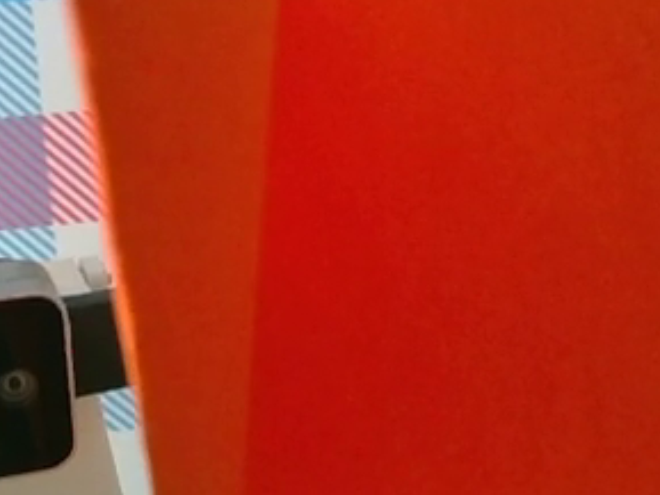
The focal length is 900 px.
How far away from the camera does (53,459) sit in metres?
0.19

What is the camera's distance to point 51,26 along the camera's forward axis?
64.2 centimetres

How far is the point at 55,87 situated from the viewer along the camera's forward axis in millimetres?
650

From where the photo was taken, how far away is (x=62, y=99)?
2.142 ft
